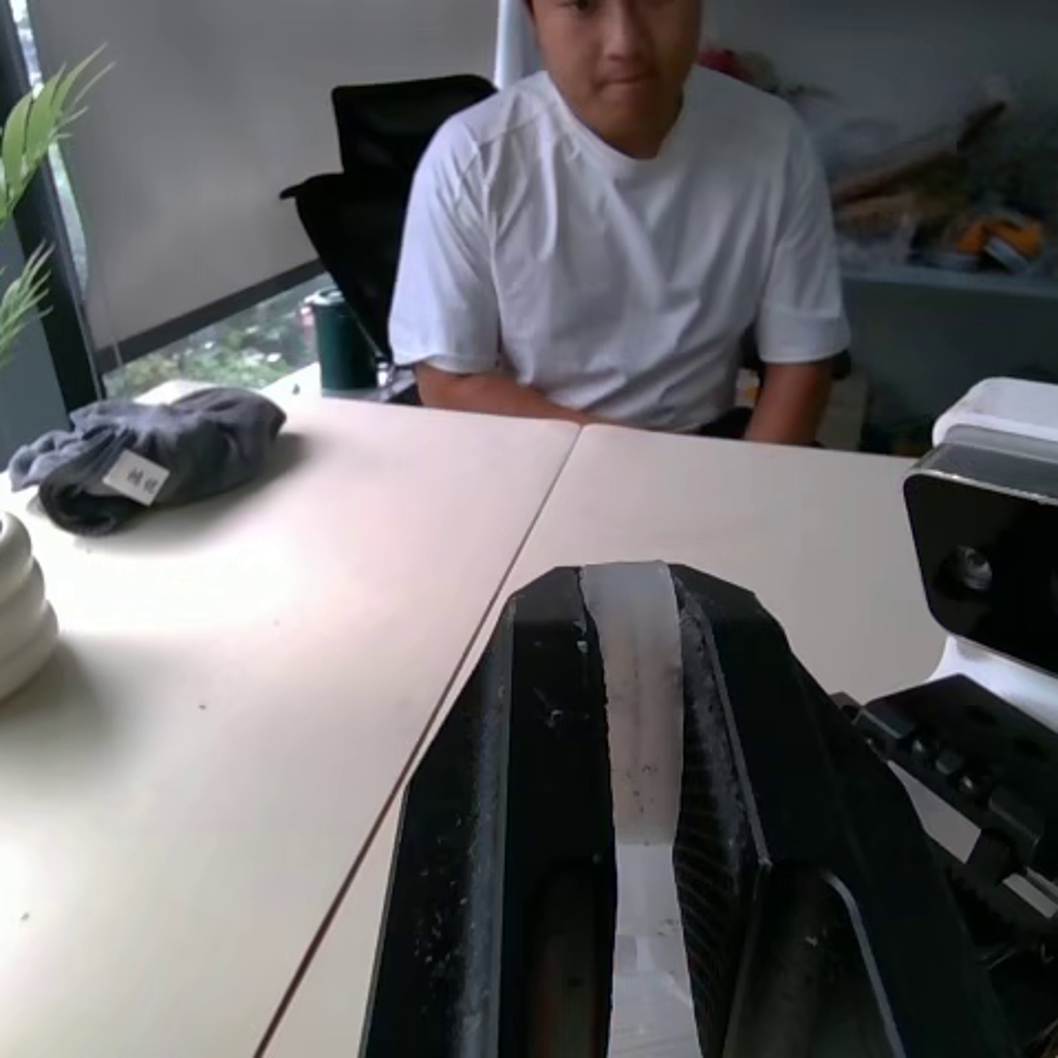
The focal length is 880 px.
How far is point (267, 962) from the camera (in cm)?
29.5
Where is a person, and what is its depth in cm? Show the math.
Position in the image: (622, 221)
Edges: (411, 189), (834, 232)
Size in pixels = √((834 - 411)² + (232 - 189)²) = 425 px
Real size ≈ 44.3 cm
Distance from the camera = focal length × real size / size in pixels = 880 × 44.3 / 425 = 91.7 cm
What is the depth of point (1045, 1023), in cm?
13.1
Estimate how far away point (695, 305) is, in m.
0.910
